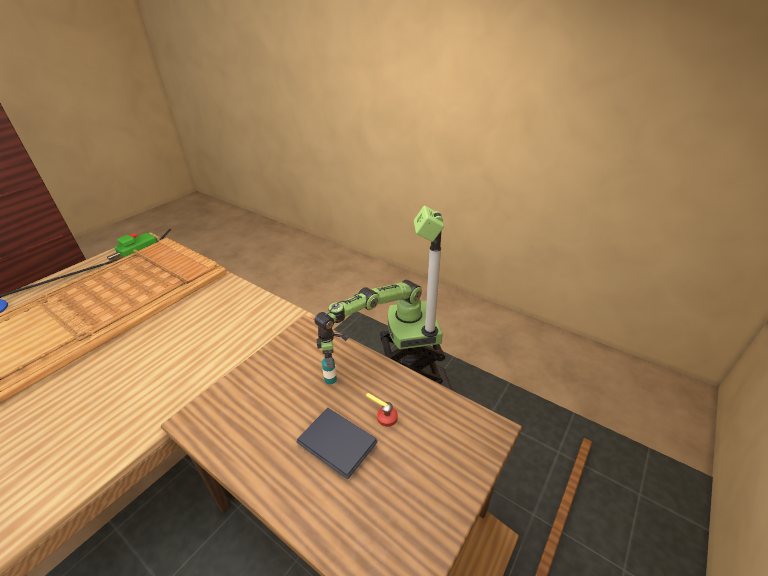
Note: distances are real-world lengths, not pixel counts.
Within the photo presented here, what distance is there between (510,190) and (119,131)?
4533mm

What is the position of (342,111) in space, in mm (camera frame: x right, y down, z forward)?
(-367, -1562, 3576)

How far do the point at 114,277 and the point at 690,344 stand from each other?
12.862 ft

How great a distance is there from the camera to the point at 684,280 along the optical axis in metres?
2.643

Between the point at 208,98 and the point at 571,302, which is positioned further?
the point at 208,98

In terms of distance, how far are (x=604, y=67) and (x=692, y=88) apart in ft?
1.514

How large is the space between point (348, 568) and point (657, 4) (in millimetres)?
2911

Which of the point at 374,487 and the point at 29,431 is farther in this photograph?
the point at 29,431

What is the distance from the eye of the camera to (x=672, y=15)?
2057 mm

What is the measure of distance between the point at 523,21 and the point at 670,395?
2653 mm

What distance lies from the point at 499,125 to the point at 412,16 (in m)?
0.968

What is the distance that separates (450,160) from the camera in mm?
3198

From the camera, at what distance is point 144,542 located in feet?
6.941

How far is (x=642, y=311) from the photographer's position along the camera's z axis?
9.536 feet

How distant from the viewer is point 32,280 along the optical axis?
132.44 inches

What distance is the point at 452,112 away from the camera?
9.813 ft

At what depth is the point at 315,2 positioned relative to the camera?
3195 millimetres

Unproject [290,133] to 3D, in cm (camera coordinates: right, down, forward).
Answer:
(-94.8, -156.7, 409.5)

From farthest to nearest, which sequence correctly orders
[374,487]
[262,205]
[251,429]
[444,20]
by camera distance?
[262,205], [444,20], [251,429], [374,487]

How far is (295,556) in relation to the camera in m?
2.052

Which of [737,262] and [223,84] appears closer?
[737,262]

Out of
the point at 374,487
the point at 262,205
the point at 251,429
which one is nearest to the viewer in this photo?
the point at 374,487

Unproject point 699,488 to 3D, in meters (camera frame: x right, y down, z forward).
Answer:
(1.789, 1.137, 2.290)
